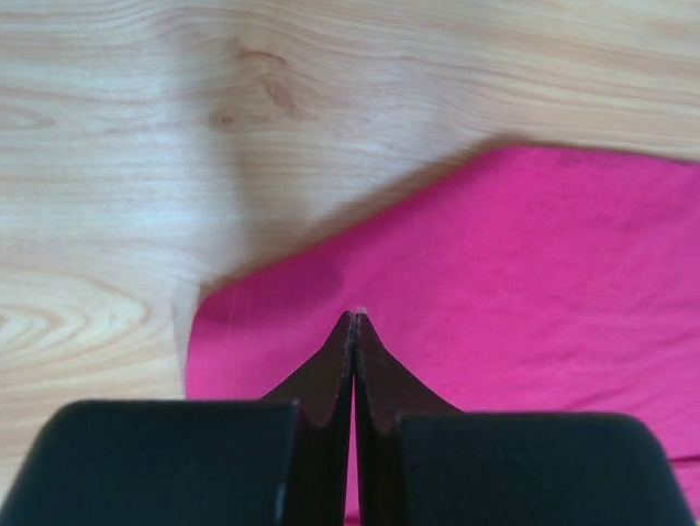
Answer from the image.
the surface at column 129, row 248 depth from viewpoint: 0.151 m.
camera depth of the surface at column 639, row 120: 0.166 m.
farther target (the surface at column 90, row 480, the surface at column 437, row 164): The surface at column 437, row 164.
Euclidean the surface at column 476, row 17–the surface at column 639, row 120: 0.083 m.
sensor-to-surface at column 0, row 285 distance: 0.148 m.
the surface at column 0, row 285 to the surface at column 129, row 248 straight line: 0.045 m.
